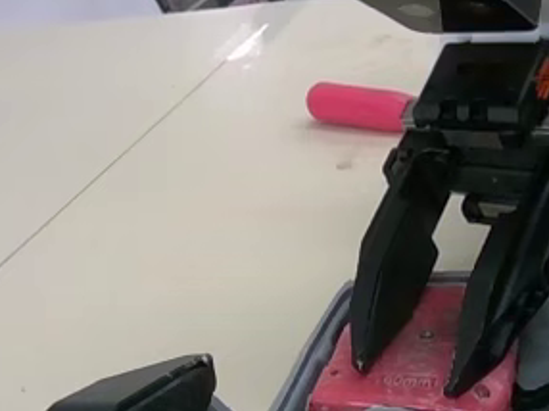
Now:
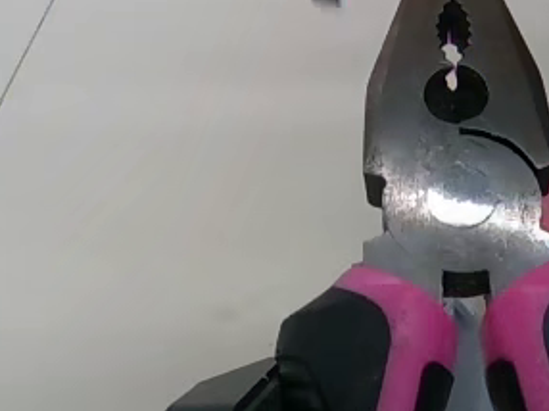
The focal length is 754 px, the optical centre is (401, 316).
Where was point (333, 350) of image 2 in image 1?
moved
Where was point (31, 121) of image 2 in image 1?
[21, 278]
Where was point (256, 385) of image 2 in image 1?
on the gripper
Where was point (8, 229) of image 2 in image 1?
out of view
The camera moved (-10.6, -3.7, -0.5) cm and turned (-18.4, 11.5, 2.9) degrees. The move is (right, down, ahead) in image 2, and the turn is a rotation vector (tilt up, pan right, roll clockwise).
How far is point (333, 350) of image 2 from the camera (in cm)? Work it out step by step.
Match in image 1: it moved, so can't triangulate
Depth by eye ≈ 8.6 cm
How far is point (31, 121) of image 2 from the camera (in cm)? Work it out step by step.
Match in image 1: (21, 278)
Lens distortion: small
Corrected for the turn = (21, 278) rotated by (18.4, -11.5, -2.9) degrees = (-242, 26)
Parallax in x = -242 - 31 = -273 px
Pixels from centre = -242 - 401 = -643 px
Depth = (focal length * move right - pixels from centre * move ahead) / parallax = (754 * (-10.6) - (-643) * (-0.5)) / (-273) = (-7992.4 - 321.5) / (-273) = -8313.9 / (-273) = 30.5 cm
